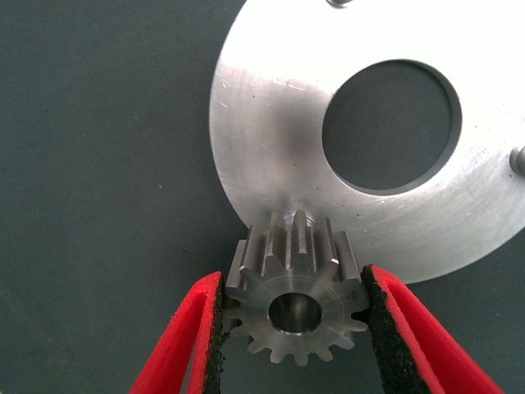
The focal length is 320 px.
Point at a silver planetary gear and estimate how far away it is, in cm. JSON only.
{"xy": [294, 285], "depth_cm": 8.7}
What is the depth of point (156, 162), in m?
0.136
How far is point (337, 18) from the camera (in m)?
0.104
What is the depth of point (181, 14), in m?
0.114
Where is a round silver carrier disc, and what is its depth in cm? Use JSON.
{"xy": [292, 51], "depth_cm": 10.9}
